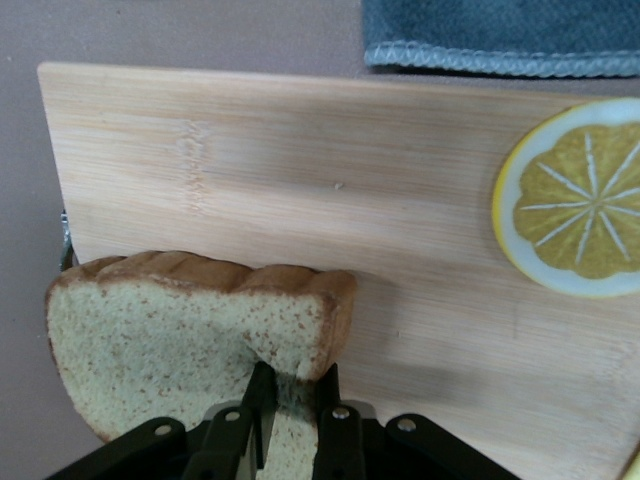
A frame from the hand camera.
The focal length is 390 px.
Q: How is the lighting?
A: The lighting is soft and somewhat dim, with faint shadows on the board.
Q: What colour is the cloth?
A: The cloth is dark teal blue.
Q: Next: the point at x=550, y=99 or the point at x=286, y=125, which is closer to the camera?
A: The point at x=550, y=99
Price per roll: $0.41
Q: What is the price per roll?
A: The price per roll is $0.41.
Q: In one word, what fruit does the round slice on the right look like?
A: Lemon
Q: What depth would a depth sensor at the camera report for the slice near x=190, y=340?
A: 15.3 cm
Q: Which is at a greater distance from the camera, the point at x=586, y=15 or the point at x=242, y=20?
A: The point at x=242, y=20
